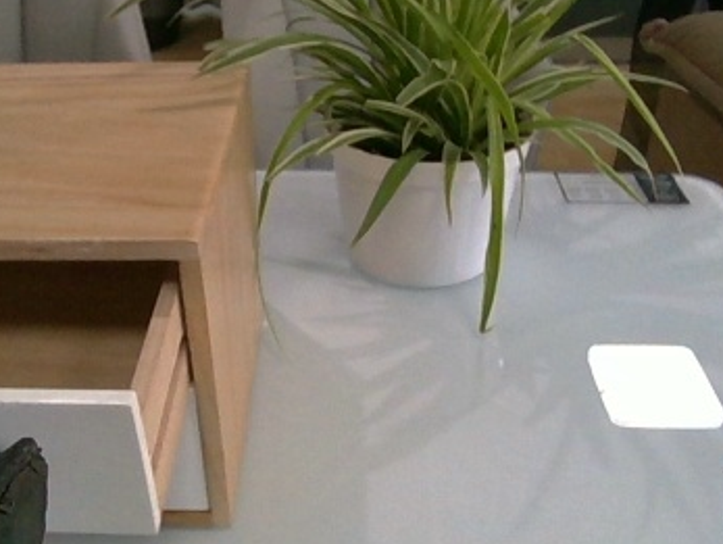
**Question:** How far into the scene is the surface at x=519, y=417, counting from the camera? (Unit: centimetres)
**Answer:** 61.1 centimetres

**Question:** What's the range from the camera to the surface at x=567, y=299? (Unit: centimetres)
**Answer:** 74.1 centimetres

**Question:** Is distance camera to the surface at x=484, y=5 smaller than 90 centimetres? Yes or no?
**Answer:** yes

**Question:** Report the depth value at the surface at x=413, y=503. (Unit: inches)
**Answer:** 21.2 inches

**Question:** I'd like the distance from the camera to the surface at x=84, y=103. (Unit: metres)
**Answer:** 0.544 metres

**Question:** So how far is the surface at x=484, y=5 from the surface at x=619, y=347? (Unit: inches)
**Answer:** 11.5 inches

